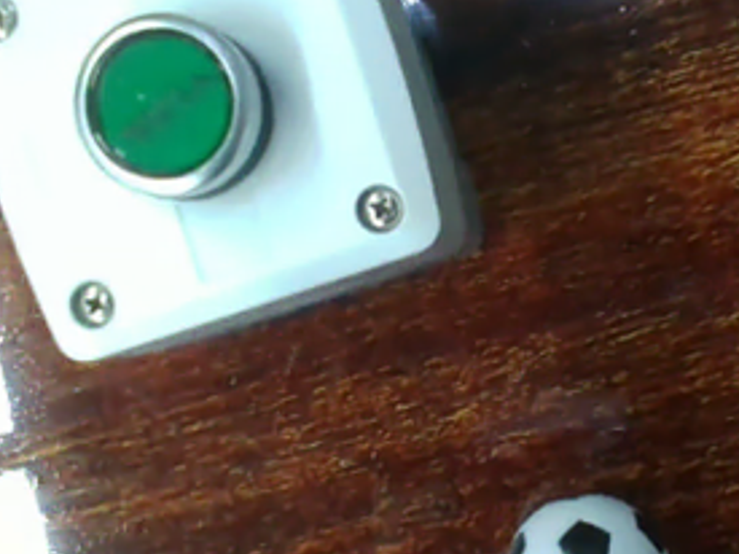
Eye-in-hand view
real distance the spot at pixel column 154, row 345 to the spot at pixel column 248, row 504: 0.071 metres
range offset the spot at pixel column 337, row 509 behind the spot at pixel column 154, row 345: 0.053 metres
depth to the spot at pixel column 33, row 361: 0.299 metres
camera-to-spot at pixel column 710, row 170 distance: 0.267 metres
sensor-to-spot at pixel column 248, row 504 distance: 0.289 metres
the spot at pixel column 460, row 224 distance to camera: 0.235 metres
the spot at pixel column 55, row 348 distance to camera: 0.298 metres
